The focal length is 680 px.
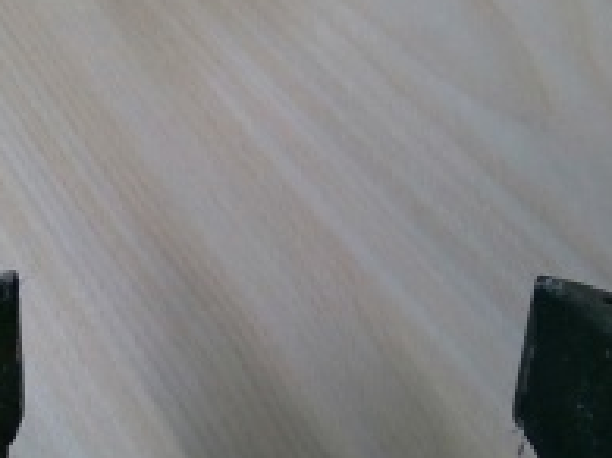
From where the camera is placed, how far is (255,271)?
0.146 m

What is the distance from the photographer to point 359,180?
0.152 meters

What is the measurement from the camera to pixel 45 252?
0.147 meters

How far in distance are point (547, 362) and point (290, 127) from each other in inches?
3.17

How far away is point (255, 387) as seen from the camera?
14.0cm

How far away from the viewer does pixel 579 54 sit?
0.160m

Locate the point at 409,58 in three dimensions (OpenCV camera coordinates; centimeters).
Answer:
(2.2, -3.8, 15.9)

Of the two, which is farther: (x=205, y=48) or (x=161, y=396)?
(x=205, y=48)

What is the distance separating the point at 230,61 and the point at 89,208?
4.7cm

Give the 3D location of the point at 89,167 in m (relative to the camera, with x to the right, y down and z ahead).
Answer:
(-0.050, -0.014, 0.152)

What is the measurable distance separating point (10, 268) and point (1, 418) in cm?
7.0

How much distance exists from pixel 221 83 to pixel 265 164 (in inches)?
0.89

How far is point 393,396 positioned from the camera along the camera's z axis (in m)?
0.140

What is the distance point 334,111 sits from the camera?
0.156 metres

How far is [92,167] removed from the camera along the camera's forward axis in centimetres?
15.2

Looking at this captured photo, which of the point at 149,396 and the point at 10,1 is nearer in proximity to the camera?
the point at 149,396

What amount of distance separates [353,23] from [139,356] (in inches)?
3.52

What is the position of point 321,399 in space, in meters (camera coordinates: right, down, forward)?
(0.003, 0.035, 0.139)

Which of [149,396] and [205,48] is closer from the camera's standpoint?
[149,396]

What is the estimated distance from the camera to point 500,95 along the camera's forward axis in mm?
157
